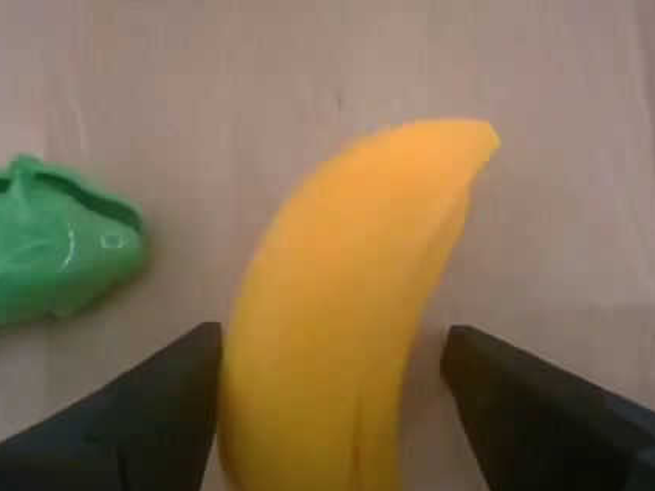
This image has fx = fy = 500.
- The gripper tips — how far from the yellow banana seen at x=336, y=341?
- 2.4cm.
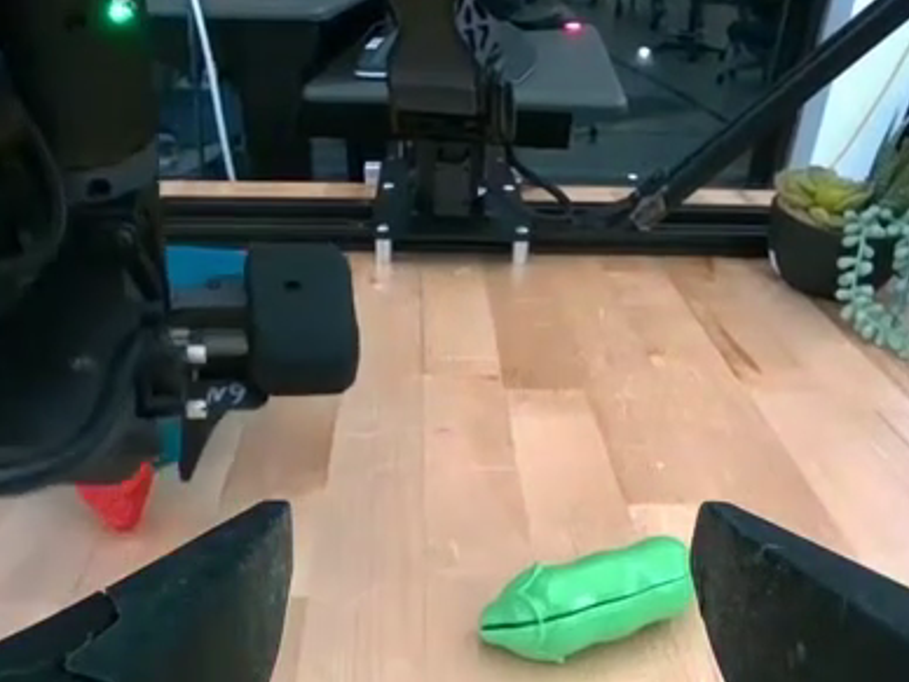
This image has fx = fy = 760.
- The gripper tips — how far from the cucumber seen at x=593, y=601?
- 17.4cm.
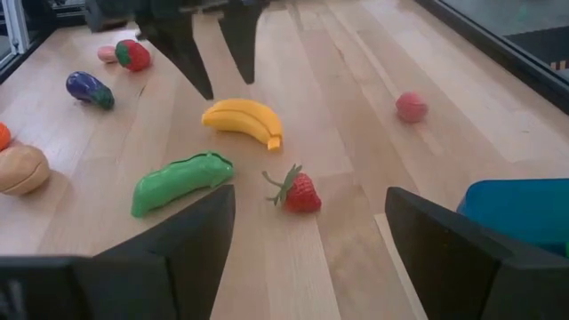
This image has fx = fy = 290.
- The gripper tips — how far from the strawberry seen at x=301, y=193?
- 12.8cm.
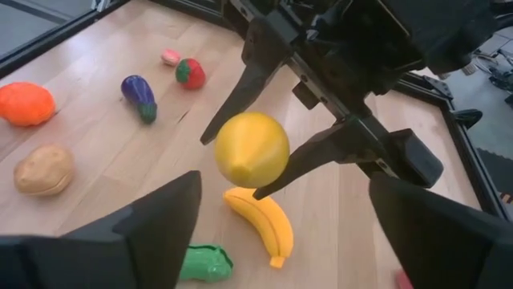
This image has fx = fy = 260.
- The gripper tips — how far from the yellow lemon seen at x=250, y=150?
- 3.2cm.
